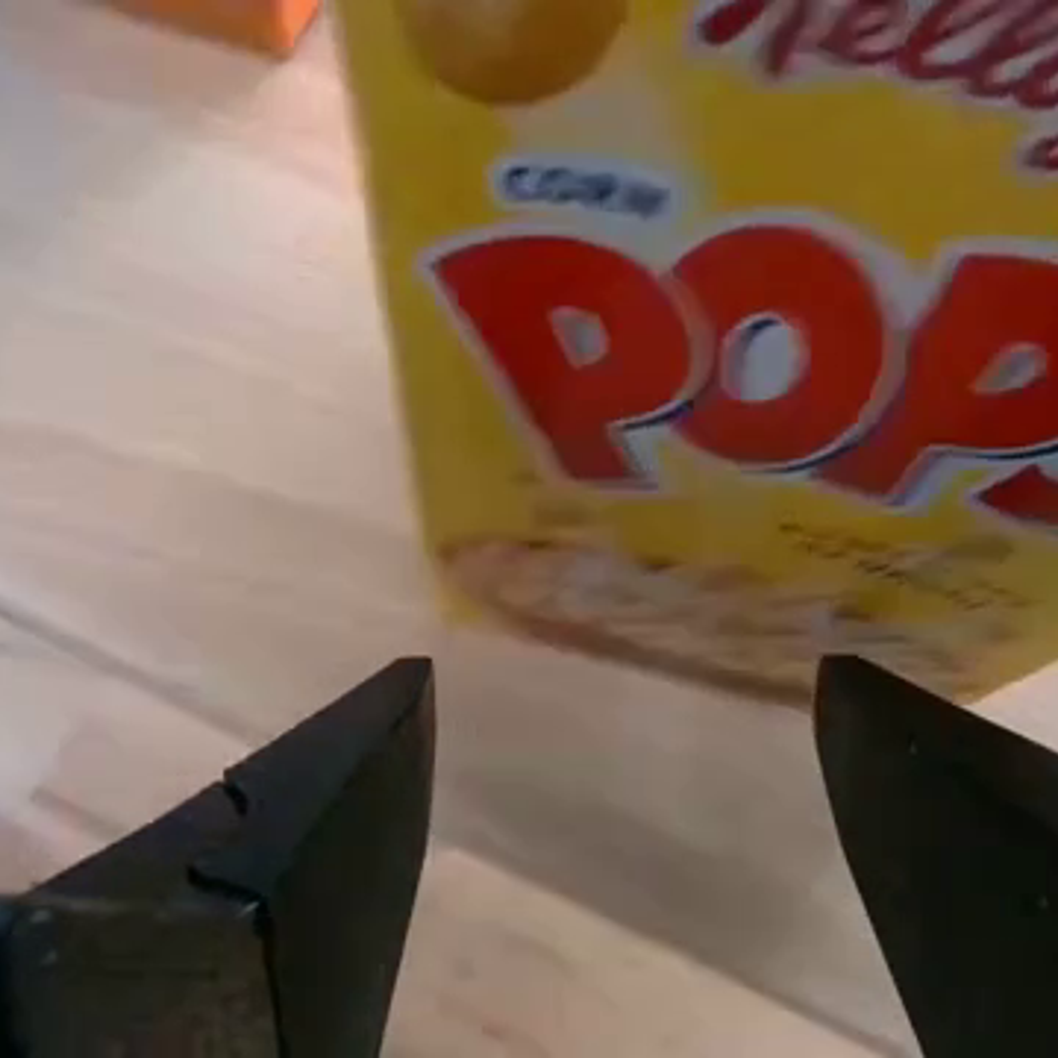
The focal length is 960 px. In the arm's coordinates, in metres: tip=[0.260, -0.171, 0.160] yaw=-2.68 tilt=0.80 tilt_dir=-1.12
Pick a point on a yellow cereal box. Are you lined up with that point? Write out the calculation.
Yellow cereal box: pixel (930, 304)
Where the gripper would land if it went straight down: (620, 743)
Offset right in the image ≈ 0.013 m
Offset up in the image ≈ 0.009 m
Image right, in the arm's axes = (cos(yaw), sin(yaw)) = (cos(-2.68), sin(-2.68)) = (-0.895, -0.445)
Image up, in the arm's axes = (-sin(yaw), cos(yaw)) = (0.445, -0.895)
Move = offset right × image right + offset up × image up = 0.013 × (-0.895, -0.445) + 0.009 × (0.445, -0.895) = (-0.008, -0.014) m
Goal = tip + move = (0.260, -0.171) + (-0.008, -0.014) = (0.252, -0.185) m
Distance to move = √((-0.008)² + (-0.014)²) = 0.016 m
Lined up (within 0.02 m)? 0.016 < 0.02, so yes
